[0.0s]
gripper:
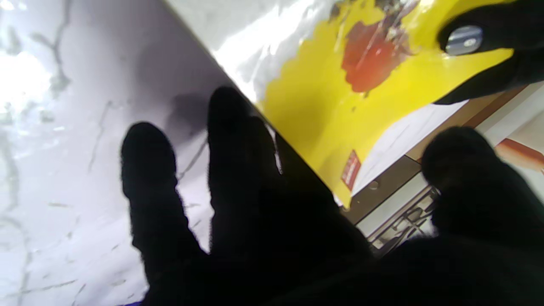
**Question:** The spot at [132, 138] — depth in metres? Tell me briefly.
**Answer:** It's 0.085 meters away.

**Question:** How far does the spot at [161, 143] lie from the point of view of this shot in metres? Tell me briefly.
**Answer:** That's 0.088 meters.

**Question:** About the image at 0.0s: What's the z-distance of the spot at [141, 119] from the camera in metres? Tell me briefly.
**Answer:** That's 0.099 meters.

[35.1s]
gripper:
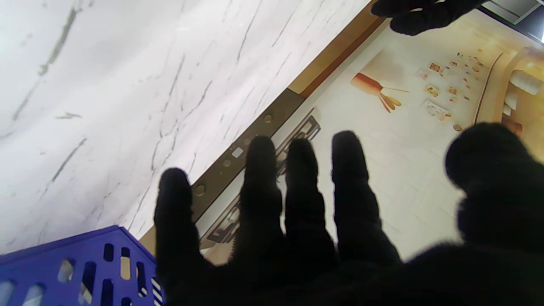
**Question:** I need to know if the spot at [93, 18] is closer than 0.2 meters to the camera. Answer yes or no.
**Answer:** yes

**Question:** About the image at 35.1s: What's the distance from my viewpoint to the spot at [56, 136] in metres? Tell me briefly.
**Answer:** Roughly 0.148 meters.

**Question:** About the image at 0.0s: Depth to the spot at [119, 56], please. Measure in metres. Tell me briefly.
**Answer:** 0.080 meters or so.

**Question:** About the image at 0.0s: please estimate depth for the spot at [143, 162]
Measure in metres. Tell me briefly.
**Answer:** Roughly 0.083 meters.

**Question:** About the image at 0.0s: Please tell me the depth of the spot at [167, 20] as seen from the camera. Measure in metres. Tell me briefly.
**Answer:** I'd say 0.082 meters.

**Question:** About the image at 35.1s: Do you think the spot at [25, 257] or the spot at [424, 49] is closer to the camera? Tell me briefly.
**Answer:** Looks like the spot at [25, 257].

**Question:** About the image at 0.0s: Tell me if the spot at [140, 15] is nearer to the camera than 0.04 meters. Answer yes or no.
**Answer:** no

